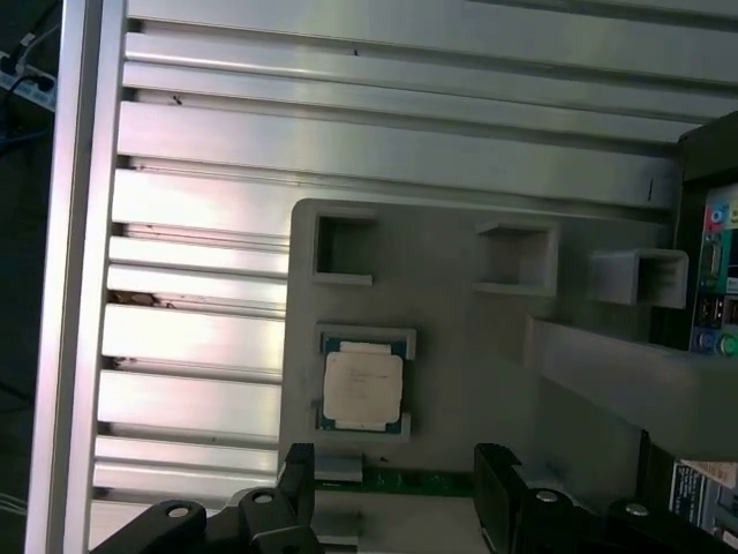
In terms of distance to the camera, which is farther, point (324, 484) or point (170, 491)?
point (170, 491)

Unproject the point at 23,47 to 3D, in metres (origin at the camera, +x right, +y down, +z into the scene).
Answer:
(-0.780, -0.536, 1.028)

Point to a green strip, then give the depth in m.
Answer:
(404, 486), 0.254 m

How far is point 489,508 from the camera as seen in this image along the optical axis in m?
0.13

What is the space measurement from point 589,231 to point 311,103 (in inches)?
7.10

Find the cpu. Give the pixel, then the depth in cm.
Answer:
(363, 387), 25.2 cm

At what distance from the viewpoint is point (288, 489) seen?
0.12 m

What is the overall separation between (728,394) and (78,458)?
31.8 centimetres

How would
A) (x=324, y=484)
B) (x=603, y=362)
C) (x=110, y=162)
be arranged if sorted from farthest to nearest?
1. (x=110, y=162)
2. (x=324, y=484)
3. (x=603, y=362)

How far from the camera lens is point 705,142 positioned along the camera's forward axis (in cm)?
24.3

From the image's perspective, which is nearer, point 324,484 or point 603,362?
point 603,362

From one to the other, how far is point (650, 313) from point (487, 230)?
0.12 m

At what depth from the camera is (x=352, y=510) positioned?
27.0 centimetres

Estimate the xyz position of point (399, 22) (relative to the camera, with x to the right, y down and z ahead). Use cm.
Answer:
(1.9, -15.4, 26.8)

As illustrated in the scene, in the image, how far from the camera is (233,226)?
269mm

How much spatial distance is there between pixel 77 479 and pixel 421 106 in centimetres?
30.2

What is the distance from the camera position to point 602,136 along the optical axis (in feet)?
0.90

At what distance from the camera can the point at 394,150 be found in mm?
270

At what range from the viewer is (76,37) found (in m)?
0.26
